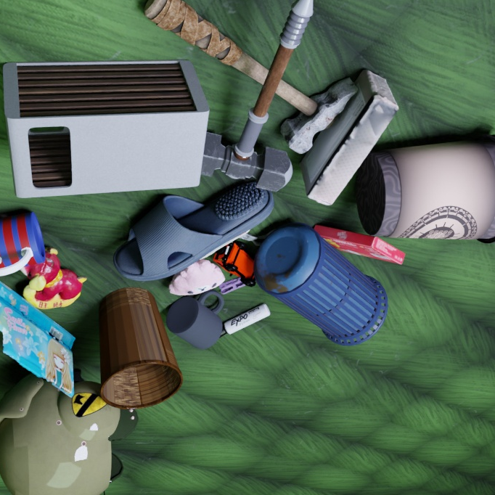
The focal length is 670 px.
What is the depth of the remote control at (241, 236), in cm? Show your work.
Opposite edges: (199, 259), (251, 235)
True span across the line of sight ≈ 9.0 cm
Apparent span = √((251 − 199)² + (259 − 235)²) = 57 px
Distance = focal length × true span ÷ apparent span = 670 × 9.0 ÷ 57 = 105.8 cm
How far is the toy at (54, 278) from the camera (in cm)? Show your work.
Opposite edges: (26, 265), (69, 305)
True span across the line of sight ≈ 9.1 cm
Apparent span = √((69 − 26)² + (305 − 265)²) = 59 px
Distance = focal length × true span ÷ apparent span = 670 × 9.1 ÷ 59 = 103.3 cm
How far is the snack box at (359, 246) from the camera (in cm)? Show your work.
Opposite edges: (318, 234), (404, 254)
True span across the line of sight ≈ 14.8 cm
Apparent span = √((404 − 318)² + (254 − 234)²) = 88 px
Distance = focal length × true span ÷ apparent span = 670 × 14.8 ÷ 88 = 112.7 cm
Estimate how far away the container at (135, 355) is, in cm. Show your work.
Opposite edges: (140, 288), (140, 408)
True span across the line of sight ≈ 20.2 cm
Apparent span = 408 − 288 = 120 px
Distance = focal length × true span ÷ apparent span = 670 × 20.2 ÷ 120 = 112.8 cm
